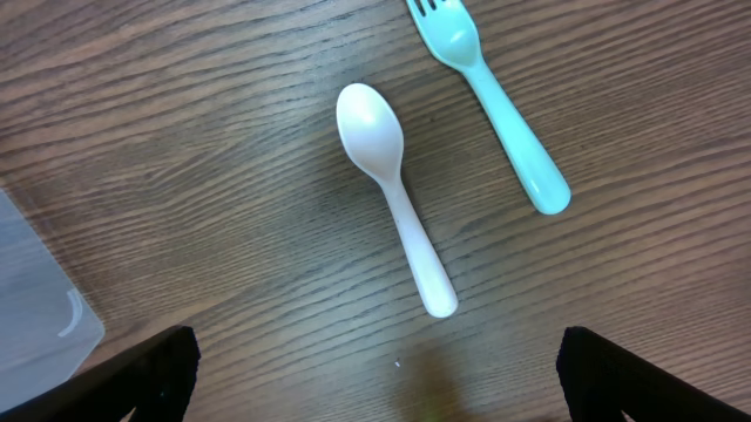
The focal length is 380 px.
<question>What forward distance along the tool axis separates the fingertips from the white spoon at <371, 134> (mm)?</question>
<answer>129 millimetres</answer>
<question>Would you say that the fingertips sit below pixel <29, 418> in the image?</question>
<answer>no</answer>
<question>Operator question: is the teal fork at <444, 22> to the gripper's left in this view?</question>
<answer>no</answer>
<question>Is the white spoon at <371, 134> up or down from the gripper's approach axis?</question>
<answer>up</answer>
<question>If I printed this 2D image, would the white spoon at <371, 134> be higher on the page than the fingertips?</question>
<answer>yes</answer>
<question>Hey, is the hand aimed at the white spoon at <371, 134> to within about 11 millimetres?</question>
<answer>no</answer>
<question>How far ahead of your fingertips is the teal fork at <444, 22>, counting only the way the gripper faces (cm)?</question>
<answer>14 centimetres</answer>
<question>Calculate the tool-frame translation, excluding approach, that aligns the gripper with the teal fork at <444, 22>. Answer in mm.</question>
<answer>35 millimetres to the right, then 77 millimetres up</answer>
